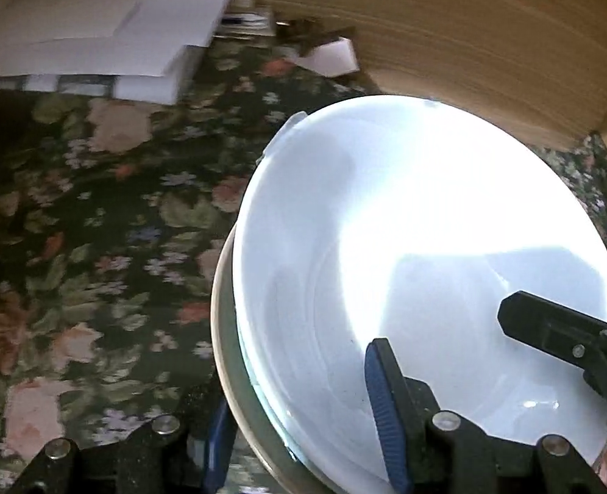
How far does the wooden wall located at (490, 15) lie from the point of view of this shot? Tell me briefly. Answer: The camera is 13.0 inches from the wooden wall located at (490, 15).
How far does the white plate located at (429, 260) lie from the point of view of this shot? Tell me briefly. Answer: The camera is 5.8 inches from the white plate located at (429, 260).
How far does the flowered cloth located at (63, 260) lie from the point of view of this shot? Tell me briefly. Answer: The camera is 9.1 inches from the flowered cloth located at (63, 260).
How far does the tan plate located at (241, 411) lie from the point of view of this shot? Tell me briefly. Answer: The camera is 3.3 inches from the tan plate located at (241, 411).
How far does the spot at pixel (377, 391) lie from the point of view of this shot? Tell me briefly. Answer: The camera is 3.9 inches from the spot at pixel (377, 391).
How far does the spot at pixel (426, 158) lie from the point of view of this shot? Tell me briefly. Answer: The camera is 5.6 inches from the spot at pixel (426, 158).
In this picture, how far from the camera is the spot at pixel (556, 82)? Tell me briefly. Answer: Approximately 15.3 inches.
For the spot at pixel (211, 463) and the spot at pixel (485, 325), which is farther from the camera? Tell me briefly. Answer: The spot at pixel (485, 325) is the more distant one.
